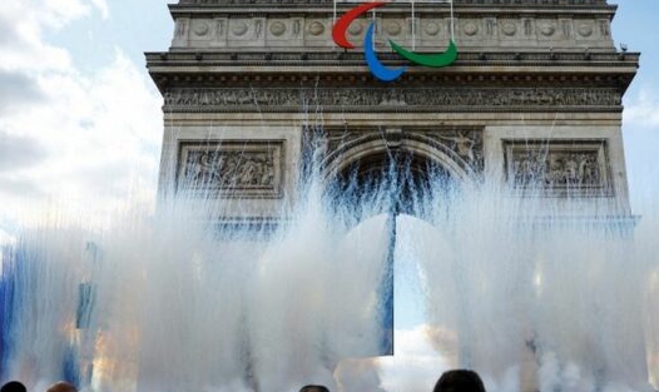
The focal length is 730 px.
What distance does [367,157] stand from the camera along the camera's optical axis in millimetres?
23406

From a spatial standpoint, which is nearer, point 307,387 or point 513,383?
point 307,387

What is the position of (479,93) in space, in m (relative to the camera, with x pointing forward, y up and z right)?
(23.64, 3.37, 4.90)

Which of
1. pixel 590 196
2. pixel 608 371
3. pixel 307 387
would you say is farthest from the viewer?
pixel 590 196

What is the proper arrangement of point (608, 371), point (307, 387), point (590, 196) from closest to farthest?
point (307, 387)
point (608, 371)
point (590, 196)

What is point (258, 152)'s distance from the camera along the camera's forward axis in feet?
77.9

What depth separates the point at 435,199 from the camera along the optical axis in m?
23.1

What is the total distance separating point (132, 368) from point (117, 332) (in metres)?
0.99

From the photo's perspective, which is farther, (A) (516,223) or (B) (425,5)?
(B) (425,5)

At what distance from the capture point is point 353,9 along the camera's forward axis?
981 inches

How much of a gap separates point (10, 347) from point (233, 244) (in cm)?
648

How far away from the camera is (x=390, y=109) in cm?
2368

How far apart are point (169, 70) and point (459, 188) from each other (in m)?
10.0

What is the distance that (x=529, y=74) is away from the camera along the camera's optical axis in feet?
76.4

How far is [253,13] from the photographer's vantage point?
82.5ft

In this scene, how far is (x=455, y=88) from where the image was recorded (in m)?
23.8

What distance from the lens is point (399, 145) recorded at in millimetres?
23401

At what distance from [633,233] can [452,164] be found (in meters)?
5.76

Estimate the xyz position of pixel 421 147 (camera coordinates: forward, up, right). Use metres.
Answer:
(23.31, 1.57, 2.95)

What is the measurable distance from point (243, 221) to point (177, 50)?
20.7 ft

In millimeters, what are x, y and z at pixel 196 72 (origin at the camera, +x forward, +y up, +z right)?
(23869, 4019, -4296)

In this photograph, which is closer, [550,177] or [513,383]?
[513,383]

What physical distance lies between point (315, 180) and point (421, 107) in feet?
13.9
